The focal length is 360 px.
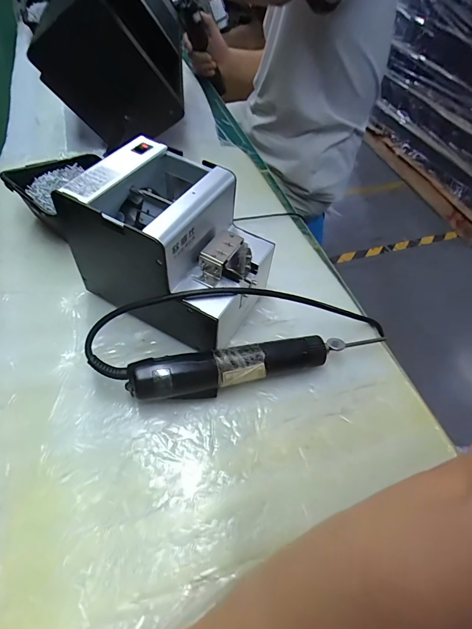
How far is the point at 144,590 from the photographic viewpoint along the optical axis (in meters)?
0.265

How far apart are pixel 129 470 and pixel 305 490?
0.157 m

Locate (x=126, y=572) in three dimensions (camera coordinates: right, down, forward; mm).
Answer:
(-83, 196, 272)

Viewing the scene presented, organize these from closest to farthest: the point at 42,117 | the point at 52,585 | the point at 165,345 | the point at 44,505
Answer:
the point at 52,585 < the point at 44,505 < the point at 165,345 < the point at 42,117

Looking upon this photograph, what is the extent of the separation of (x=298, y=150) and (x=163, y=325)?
63.2 centimetres

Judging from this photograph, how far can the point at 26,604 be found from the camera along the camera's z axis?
0.254 metres

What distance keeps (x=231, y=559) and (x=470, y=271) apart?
1.803 metres

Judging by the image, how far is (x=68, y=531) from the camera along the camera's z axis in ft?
0.931

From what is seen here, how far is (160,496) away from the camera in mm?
306

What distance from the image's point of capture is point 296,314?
0.431 meters

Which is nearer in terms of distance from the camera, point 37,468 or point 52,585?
point 52,585

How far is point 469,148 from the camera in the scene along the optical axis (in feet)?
5.391

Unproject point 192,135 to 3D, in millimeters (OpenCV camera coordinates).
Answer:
(-85, -348, 696)

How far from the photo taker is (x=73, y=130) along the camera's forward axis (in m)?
0.669

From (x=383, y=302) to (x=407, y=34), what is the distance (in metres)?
1.322

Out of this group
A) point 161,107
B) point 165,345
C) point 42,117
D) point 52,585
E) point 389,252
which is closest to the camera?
point 52,585

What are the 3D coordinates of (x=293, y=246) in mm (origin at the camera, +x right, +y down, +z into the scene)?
(83, -98, 515)

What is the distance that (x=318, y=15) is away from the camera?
23.28 inches

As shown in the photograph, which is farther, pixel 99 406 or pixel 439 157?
pixel 439 157

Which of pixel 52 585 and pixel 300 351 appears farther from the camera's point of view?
pixel 300 351

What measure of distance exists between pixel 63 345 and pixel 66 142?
1.456 feet

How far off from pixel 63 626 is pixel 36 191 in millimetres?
452

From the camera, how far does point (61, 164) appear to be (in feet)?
1.692
